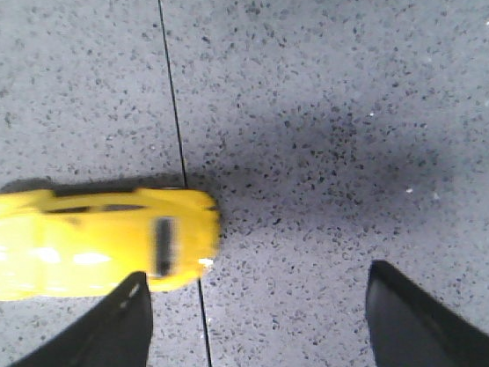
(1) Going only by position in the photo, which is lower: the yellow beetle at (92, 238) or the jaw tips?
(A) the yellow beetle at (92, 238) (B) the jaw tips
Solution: B
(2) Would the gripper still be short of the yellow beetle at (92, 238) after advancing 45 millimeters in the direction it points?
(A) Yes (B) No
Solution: A
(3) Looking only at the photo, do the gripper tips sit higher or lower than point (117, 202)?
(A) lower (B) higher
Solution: A
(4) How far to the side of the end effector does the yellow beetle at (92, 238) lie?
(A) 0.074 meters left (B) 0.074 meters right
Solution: A
